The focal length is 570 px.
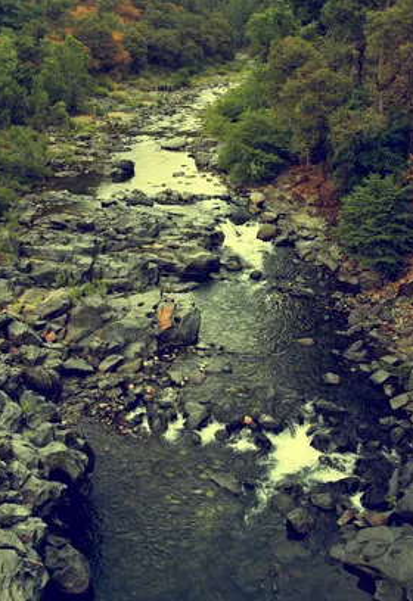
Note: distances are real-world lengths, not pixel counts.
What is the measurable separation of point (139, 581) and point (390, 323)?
20469 millimetres

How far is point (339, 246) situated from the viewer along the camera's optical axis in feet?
133

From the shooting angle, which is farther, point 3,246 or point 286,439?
point 3,246

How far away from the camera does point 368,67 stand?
46.5m

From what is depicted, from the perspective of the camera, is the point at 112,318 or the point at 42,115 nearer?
the point at 112,318

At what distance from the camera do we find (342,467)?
2350cm

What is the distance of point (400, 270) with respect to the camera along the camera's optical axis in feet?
119

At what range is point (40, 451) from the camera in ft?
71.4

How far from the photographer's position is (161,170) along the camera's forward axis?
5983cm

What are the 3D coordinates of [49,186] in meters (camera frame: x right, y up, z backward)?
(-14.94, 10.88, -53.14)

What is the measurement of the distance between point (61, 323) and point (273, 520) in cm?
1541

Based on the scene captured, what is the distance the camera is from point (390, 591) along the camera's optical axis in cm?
1886

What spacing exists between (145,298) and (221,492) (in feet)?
46.6

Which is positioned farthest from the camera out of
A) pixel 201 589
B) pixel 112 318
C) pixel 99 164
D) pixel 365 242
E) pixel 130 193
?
pixel 99 164

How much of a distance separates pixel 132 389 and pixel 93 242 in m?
15.1

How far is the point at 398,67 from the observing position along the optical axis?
37289mm

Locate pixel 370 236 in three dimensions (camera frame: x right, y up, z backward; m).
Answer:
(10.47, 4.14, -36.81)

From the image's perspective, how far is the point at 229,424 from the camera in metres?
25.2

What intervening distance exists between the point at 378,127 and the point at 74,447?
29.6 meters

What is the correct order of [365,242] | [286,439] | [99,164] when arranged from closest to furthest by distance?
[286,439] → [365,242] → [99,164]

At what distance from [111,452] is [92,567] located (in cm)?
516

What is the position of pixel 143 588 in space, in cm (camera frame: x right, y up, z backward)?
(-199, -899, -1868)

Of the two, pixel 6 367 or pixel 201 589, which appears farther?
pixel 6 367
